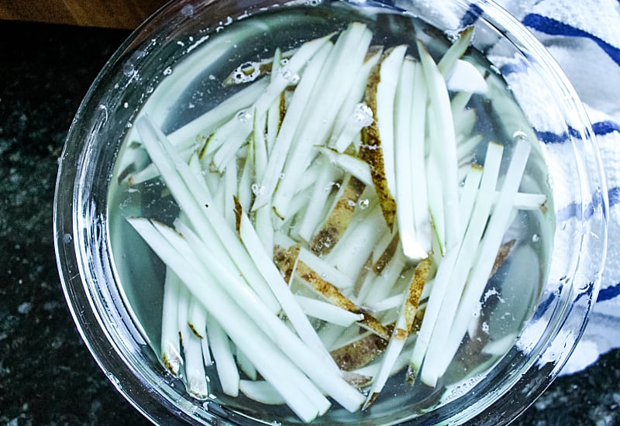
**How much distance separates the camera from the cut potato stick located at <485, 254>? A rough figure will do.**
approximately 19 in

